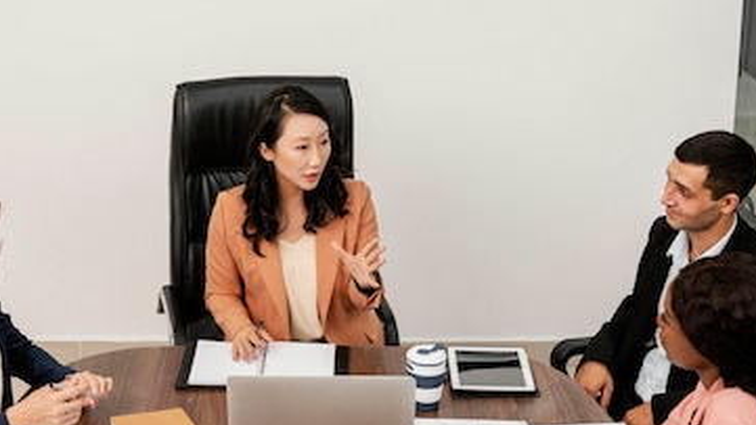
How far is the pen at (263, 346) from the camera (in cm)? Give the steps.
Edges: (259, 323), (261, 374)
Physical span across the view: about 11.5 cm
Span in the image = sqrt((261 - 259)^2 + (374 - 323)^2) = 51 px
Focal length: about 1430 px
Distance = focal length * physical span / span in the image = 1430 * 11.5 / 51 = 322.5 cm
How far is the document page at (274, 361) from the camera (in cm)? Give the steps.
Edges: (182, 363), (336, 363)
Physical span across the view: about 34.3 cm
Span in the image = 336 - 182 = 154 px
Distance = focal length * physical span / span in the image = 1430 * 34.3 / 154 = 318.5 cm
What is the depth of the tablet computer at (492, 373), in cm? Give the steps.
Edges: (447, 368), (532, 370)
Physical span across the view: about 18.5 cm
Span in the image = sqrt((532 - 447)^2 + (370 - 368)^2) = 85 px
Distance = focal length * physical span / span in the image = 1430 * 18.5 / 85 = 311.2 cm
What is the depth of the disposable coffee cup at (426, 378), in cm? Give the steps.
Edges: (425, 344), (429, 412)
Physical span across the view: about 14.2 cm
Span in the image = sqrt((429 - 425)^2 + (412 - 344)^2) = 68 px
Distance = focal length * physical span / span in the image = 1430 * 14.2 / 68 = 298.6 cm
